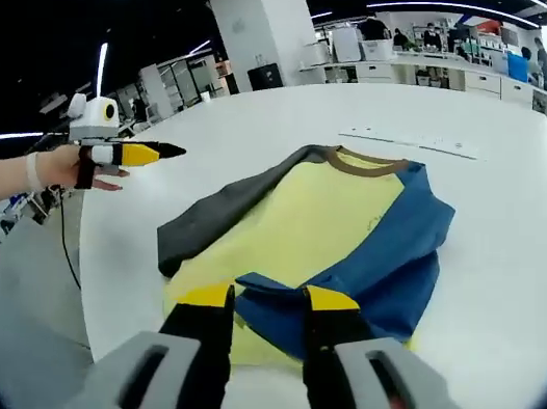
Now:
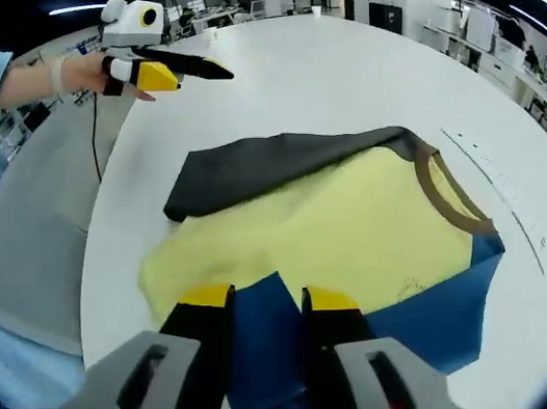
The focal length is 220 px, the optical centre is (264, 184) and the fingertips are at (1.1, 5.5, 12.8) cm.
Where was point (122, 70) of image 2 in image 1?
[103, 154]
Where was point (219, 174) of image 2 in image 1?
[193, 228]
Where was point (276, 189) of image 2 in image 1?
[237, 222]
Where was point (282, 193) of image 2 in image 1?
[243, 221]
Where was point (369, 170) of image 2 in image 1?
[298, 179]
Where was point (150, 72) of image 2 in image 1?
[133, 149]
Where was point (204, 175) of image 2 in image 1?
[183, 232]
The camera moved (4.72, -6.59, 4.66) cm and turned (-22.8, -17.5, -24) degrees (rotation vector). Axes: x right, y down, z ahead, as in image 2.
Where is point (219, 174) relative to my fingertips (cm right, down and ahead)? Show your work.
In image 1: (193, 228)
Lens distortion: small
Corrected for the turn = (193, 228) rotated by (22.8, 17.5, 24) degrees = (268, 123)
Disparity in y = 123 - 174 = -51 px
Pixels from centre = 123 - 184 = -61 px
Depth = (focal length · move down - pixels from centre · move ahead) / disparity = (220 · (-6.59) - (-61) · 4.66) / (-51) = (-1449.8 - (-284.26)) / (-51) = -1165.54 / (-51) = 22.9 cm
Right of the camera = (x - centre x) · depth / focal length = (219 - 264) · 22.9 / 220 = -4.7 cm
Down from the camera = (y - centre y) · depth / focal length = (174 - 184) · 22.9 / 220 = -1.0 cm
From the fingertips = (right, down, depth) - fingertips = (-4.7, -1.0, 22.9) - (1.1, 5.5, 12.8) = (-5.8, -6.5, 10.1) cm
Between the fingers? no
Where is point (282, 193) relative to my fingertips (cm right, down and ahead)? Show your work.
In image 1: (243, 221)
Lens distortion: small
Corrected for the turn = (243, 221) rotated by (22.8, 17.5, 24) degrees = (315, 136)
Disparity in y = 136 - 193 = -57 px
Pixels from centre = 136 - 184 = -48 px
Depth = (focal length · move down - pixels from centre · move ahead) / disparity = (220 · (-6.59) - (-48) · 4.66) / (-57) = (-1449.8 - (-223.68)) / (-57) = -1226.12 / (-57) = 21.5 cm
Right of the camera = (x - centre x) · depth / focal length = (282 - 264) · 21.5 / 220 = 1.8 cm
Down from the camera = (y - centre y) · depth / focal length = (193 - 184) · 21.5 / 220 = 0.9 cm
From the fingertips = (right, down, depth) - fingertips = (1.8, 0.9, 21.5) - (1.1, 5.5, 12.8) = (0.7, -4.6, 8.7) cm
Between the fingers? no
